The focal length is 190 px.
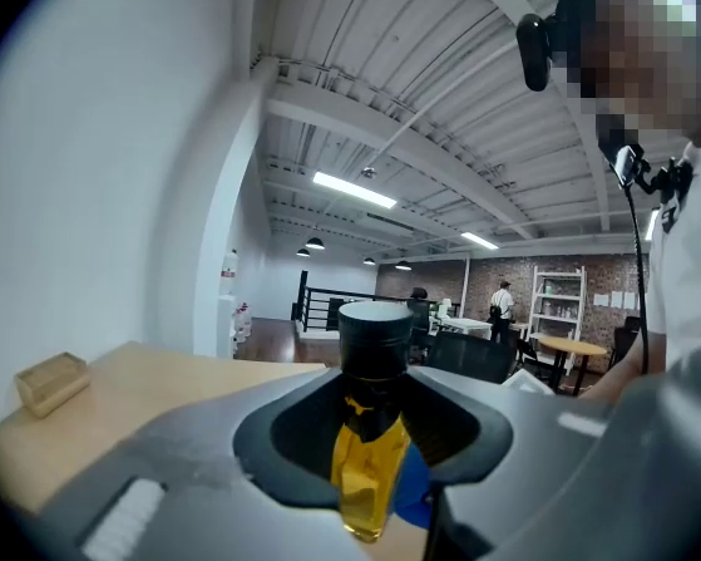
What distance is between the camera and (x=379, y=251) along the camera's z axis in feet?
16.80

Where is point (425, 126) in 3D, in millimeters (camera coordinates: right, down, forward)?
(797, -1674, 1589)

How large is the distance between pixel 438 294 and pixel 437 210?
8.501 feet

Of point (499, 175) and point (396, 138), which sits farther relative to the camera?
point (499, 175)

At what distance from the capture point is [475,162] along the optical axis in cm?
190.5

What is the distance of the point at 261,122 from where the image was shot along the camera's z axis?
1366 millimetres

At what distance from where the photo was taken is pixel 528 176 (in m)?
1.75

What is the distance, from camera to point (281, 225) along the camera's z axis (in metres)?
4.82

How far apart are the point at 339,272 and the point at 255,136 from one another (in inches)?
149.33

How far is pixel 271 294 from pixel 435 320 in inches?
157.00

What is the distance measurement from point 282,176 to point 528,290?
5.73 m

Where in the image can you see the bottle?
(370, 478)

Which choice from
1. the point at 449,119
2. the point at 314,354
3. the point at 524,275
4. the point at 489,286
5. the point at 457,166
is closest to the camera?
the point at 449,119

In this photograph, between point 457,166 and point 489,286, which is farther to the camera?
point 489,286

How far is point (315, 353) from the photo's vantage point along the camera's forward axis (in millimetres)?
2979

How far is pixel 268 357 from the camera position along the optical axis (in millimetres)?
2526

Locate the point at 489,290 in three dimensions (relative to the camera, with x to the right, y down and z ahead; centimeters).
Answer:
(358.0, 29.8, 418.0)

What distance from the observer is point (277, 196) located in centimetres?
415.9
